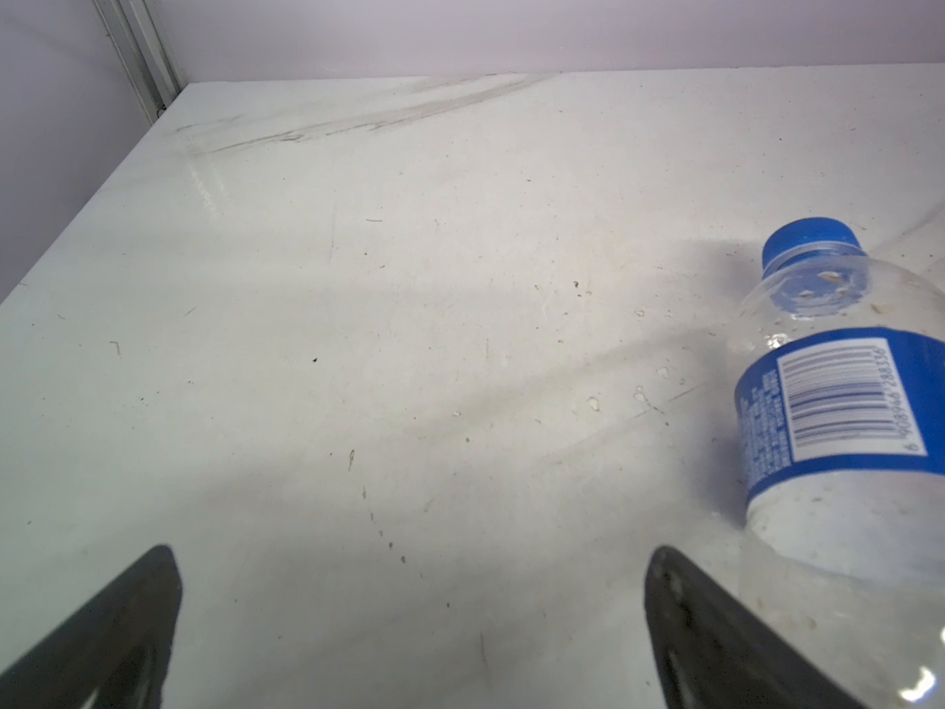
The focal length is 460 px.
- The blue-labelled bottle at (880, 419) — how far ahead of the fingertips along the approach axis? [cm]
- 3 cm.
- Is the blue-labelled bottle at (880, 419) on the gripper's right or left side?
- Right.
